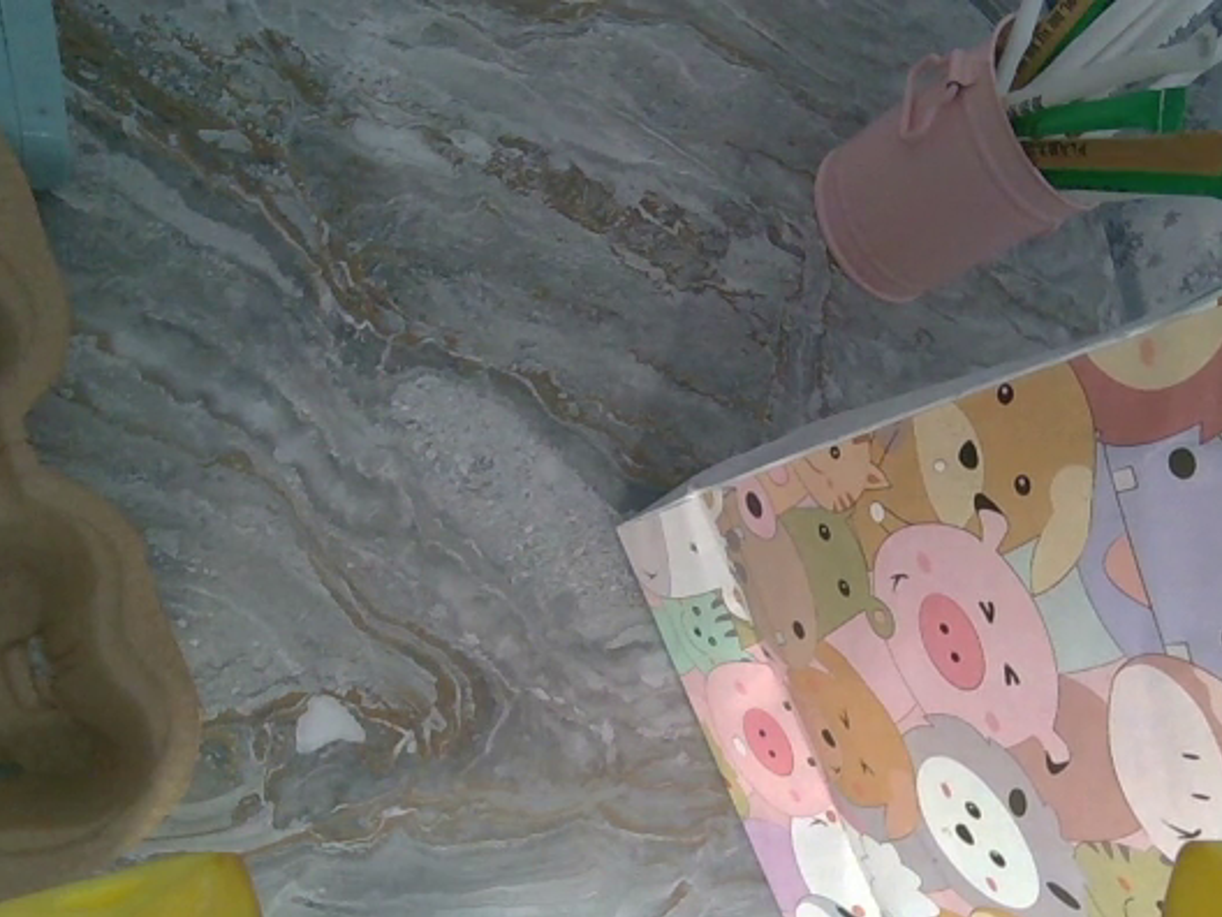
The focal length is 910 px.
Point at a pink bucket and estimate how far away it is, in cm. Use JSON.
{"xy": [936, 191], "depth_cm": 42.7}
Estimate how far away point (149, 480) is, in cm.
27.9
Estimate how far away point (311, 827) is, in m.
0.287
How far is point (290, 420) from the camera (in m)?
0.307
